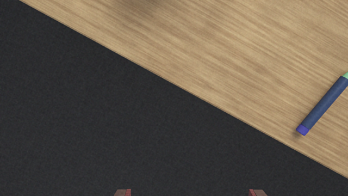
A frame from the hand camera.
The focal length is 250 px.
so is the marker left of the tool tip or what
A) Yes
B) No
B
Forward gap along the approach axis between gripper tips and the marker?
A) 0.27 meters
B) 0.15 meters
B
